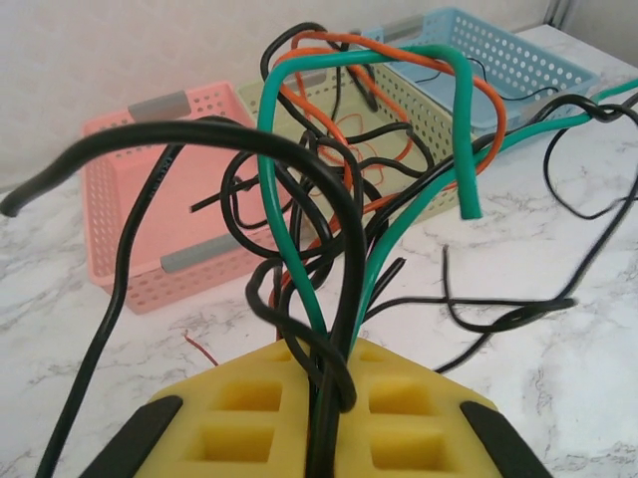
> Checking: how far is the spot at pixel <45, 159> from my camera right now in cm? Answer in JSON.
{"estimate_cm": 59.3}
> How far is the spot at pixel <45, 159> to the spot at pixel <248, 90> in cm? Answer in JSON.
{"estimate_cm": 33.8}
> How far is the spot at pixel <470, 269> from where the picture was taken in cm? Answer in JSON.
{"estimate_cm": 42.6}
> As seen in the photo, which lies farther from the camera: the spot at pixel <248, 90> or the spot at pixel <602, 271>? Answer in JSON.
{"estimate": "spot at pixel <248, 90>"}
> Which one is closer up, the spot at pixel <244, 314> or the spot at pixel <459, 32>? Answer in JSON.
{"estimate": "spot at pixel <244, 314>"}
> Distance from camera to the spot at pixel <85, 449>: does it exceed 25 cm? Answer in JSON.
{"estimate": true}
